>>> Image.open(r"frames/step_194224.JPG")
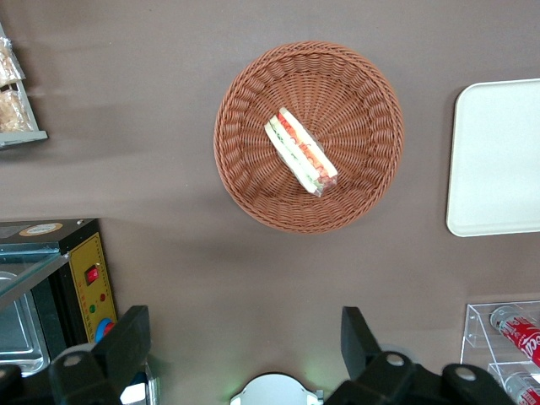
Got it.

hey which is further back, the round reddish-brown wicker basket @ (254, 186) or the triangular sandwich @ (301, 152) the round reddish-brown wicker basket
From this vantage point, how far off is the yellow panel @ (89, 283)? ~0.560 metres
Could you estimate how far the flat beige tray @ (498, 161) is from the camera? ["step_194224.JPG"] ~0.567 metres
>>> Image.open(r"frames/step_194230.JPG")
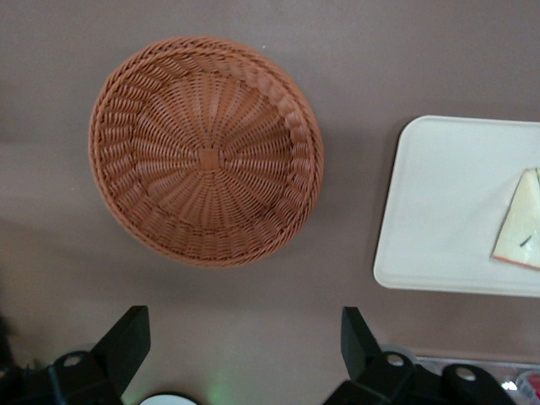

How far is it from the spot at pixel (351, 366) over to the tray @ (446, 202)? ~0.415 metres
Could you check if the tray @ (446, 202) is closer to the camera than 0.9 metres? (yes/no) yes
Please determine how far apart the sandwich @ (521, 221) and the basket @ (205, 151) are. ~0.461 metres
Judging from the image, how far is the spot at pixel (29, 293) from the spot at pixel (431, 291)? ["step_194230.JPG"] ~0.682 metres
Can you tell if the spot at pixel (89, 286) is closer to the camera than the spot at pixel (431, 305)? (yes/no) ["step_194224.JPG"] yes
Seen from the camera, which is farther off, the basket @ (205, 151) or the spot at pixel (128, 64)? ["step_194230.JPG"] the basket @ (205, 151)
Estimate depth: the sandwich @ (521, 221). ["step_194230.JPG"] ~0.469 metres
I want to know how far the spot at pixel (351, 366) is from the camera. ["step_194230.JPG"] ~0.128 metres
